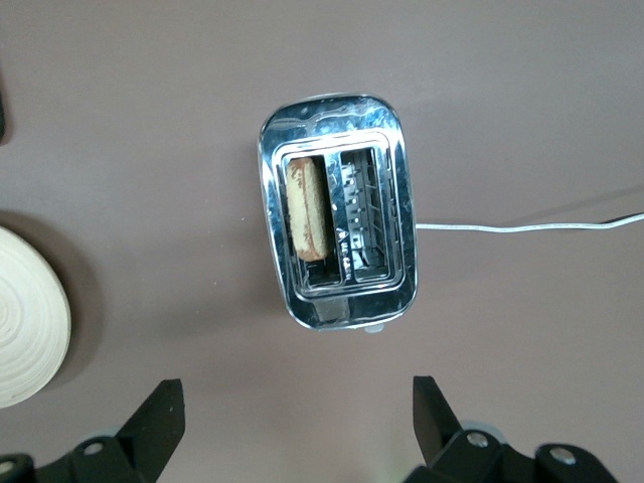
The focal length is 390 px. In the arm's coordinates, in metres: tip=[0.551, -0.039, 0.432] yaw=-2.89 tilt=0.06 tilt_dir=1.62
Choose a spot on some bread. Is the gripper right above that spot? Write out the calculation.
Bread: pixel (307, 210)
Spot straight below the gripper: (314, 257)
Offset right in the image ≈ -0.008 m
Offset up in the image ≈ 0.050 m
Image right, in the arm's axes = (cos(yaw), sin(yaw)) = (cos(-2.89), sin(-2.89)) = (-0.969, -0.249)
Image up, in the arm's axes = (-sin(yaw), cos(yaw)) = (0.249, -0.969)
Move = offset right · image right + offset up · image up = -0.008 · (-0.969, -0.249) + 0.050 · (0.249, -0.969) = (0.020, -0.046) m
Goal = tip + move = (0.551, -0.039) + (0.020, -0.046) = (0.571, -0.085) m
Distance to move = √(0.020² + (-0.046)²) = 0.050 m
Lined up (within 0.02 m)? 0.050 ≥ 0.02, so no
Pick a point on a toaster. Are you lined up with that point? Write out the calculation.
Toaster: pixel (339, 211)
Spot straight below the gripper: (314, 257)
Offset right in the image ≈ 0.026 m
Offset up in the image ≈ 0.049 m
Image right, in the arm's axes = (cos(yaw), sin(yaw)) = (cos(-2.89), sin(-2.89)) = (-0.969, -0.249)
Image up, in the arm's axes = (-sin(yaw), cos(yaw)) = (0.249, -0.969)
Move = offset right · image right + offset up · image up = 0.026 · (-0.969, -0.249) + 0.049 · (0.249, -0.969) = (-0.013, -0.054) m
Goal = tip + move = (0.551, -0.039) + (-0.013, -0.054) = (0.538, -0.093) m
Distance to move = √((-0.013)² + (-0.054)²) = 0.056 m
Lined up (within 0.02 m)? 0.056 ≥ 0.02, so no
